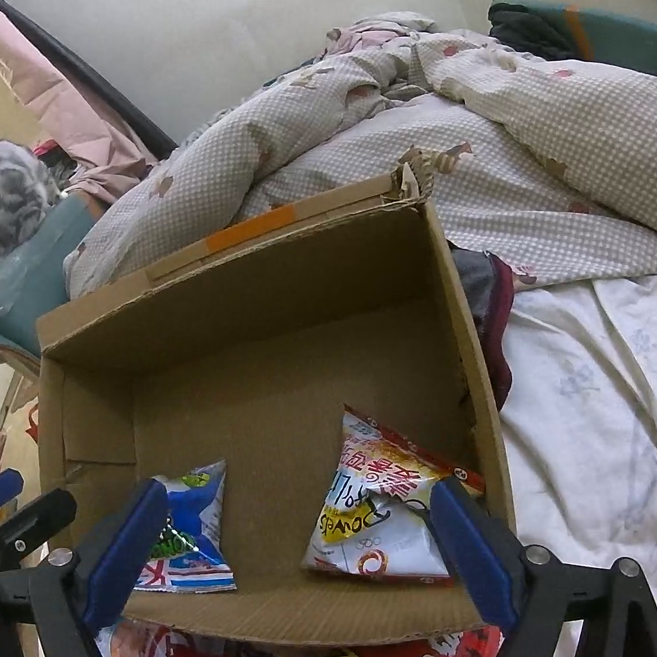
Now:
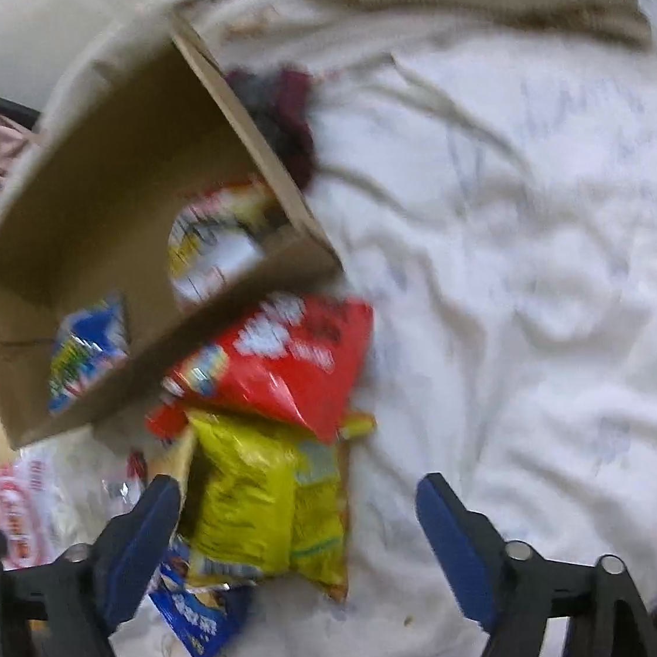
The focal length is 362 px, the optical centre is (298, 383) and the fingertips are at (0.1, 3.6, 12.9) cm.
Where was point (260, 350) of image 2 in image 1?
out of view
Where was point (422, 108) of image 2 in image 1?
[614, 376]
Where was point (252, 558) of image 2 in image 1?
out of view
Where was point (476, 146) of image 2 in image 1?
[654, 462]
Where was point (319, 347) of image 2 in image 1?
out of view
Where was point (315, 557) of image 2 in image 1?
out of view
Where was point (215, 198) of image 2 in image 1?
[410, 475]
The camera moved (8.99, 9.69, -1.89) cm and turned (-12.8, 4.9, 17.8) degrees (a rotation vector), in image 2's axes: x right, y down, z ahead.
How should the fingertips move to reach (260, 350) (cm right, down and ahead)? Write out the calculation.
Match in image 1: out of view, so can't triangulate
Depth by eye: about 14.8 cm
Right of the camera = (x - centre x) * depth / focal length = (260 - 298) * 14.8 / 362 = -1.6 cm
Down from the camera = (y - centre y) * depth / focal length = (350 - 383) * 14.8 / 362 = -1.3 cm
From the fingertips = (right, down, depth) - fingertips = (-1.6, -1.3, 14.8) - (0.1, 3.6, 12.9) = (-1.7, -4.9, 1.9) cm
Between the fingers? no
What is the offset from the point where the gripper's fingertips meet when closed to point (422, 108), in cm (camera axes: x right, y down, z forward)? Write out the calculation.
Match in image 1: (614, 376)
Lens distortion: too large to triangulate
Depth by eye: about 19.5 cm
Right of the camera: about 9.0 cm
Down from the camera: about -20.1 cm
From the fingertips = (right, down, depth) - fingertips = (9.0, -20.1, 19.5) - (0.1, 3.6, 12.9) = (8.9, -23.7, 6.6) cm
Between the fingers? no
